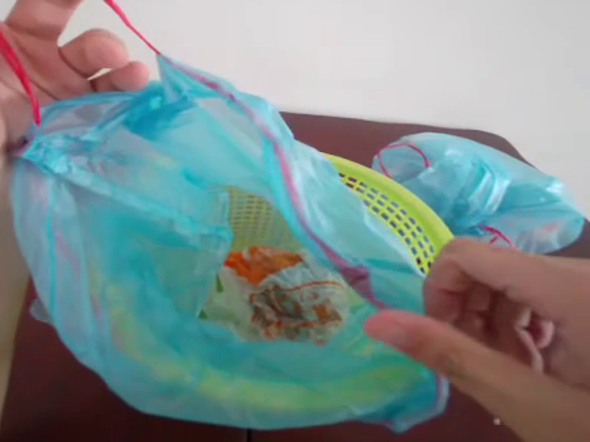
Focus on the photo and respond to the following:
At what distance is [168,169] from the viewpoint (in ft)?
0.811

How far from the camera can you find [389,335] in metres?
0.187

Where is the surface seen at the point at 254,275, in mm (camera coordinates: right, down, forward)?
(-33, 55, 351)

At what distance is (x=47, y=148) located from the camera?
16.3 cm

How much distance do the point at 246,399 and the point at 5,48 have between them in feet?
0.732

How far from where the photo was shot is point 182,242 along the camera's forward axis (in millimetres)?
288

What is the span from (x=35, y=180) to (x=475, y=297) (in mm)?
222

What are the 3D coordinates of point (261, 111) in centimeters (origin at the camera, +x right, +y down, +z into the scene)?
(-1.5, -6.6, 18.0)

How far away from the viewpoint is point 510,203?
472 millimetres

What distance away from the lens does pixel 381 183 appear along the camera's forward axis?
0.369 meters

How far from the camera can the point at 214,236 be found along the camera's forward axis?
30.7cm

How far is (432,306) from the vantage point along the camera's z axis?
229 mm

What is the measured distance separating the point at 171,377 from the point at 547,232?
0.498 m

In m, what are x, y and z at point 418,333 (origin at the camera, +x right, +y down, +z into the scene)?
(0.046, 0.054, 0.183)

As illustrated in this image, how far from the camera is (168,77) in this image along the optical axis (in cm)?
17.6
